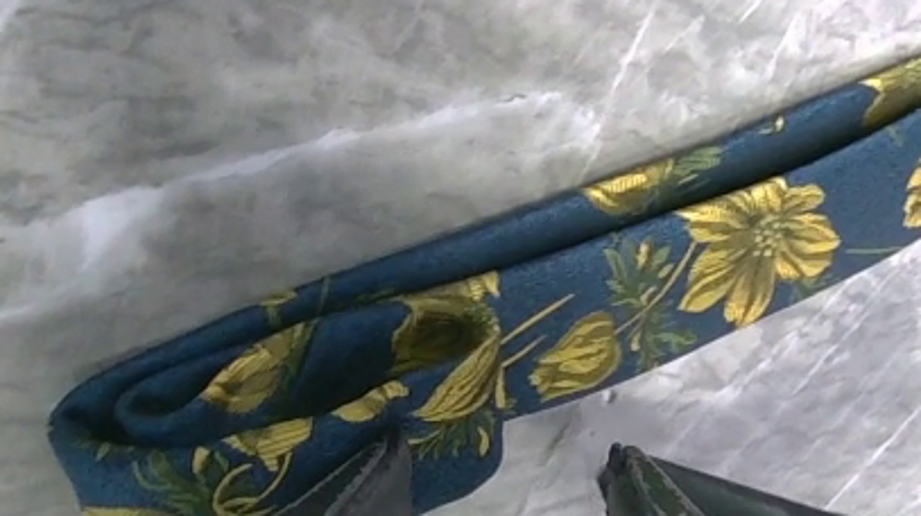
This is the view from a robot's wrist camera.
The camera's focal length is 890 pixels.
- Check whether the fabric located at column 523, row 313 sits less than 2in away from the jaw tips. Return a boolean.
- true
